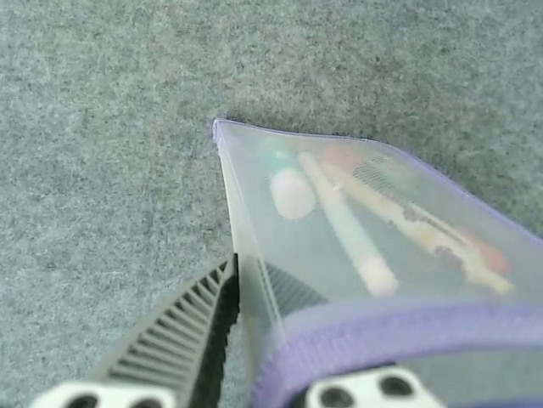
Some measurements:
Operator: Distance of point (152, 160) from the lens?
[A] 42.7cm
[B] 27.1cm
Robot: B
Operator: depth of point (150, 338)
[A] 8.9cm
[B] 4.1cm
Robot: A
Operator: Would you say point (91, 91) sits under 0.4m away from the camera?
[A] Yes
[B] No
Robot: A
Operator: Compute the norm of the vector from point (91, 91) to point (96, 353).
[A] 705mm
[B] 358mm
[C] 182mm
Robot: C
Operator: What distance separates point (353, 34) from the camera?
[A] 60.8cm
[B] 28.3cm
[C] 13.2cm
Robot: B
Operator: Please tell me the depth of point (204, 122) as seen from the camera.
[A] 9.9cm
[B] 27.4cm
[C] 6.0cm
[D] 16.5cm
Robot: B
